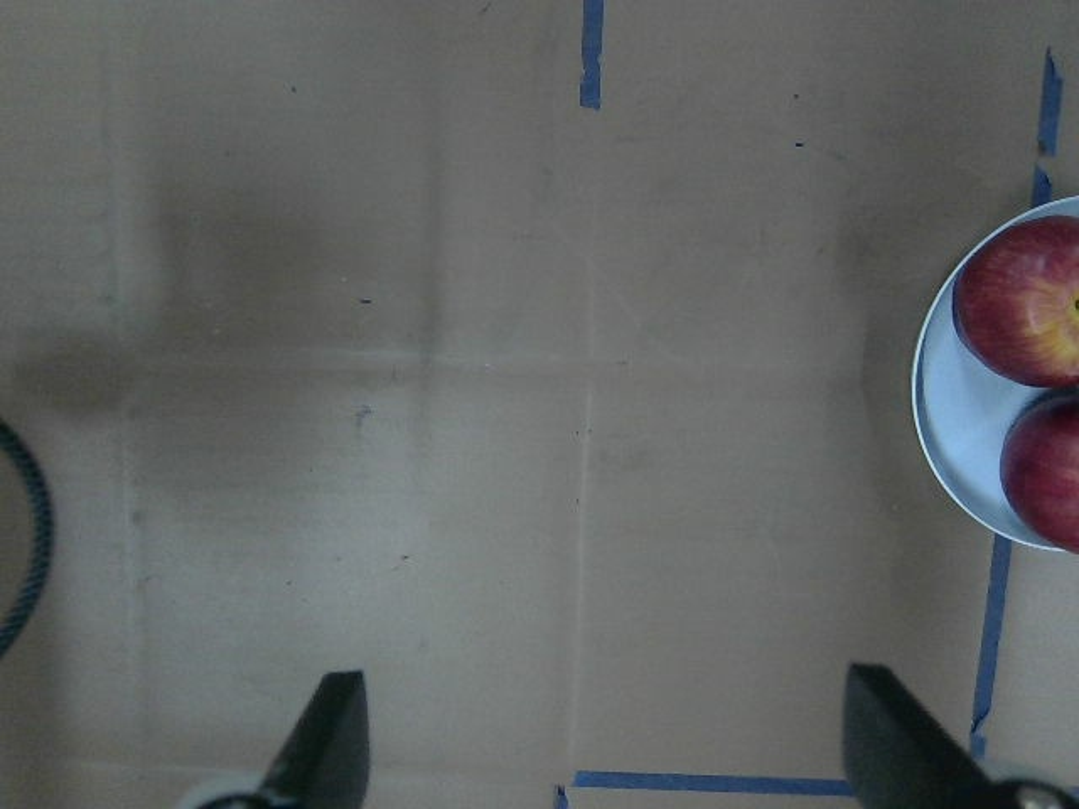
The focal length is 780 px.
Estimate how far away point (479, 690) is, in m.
0.446
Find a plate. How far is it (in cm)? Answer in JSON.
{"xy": [968, 405], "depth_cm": 41.3}
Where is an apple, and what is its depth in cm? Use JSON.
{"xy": [1017, 287], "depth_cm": 34.7}
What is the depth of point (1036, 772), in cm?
45.0
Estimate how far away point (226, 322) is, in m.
0.417
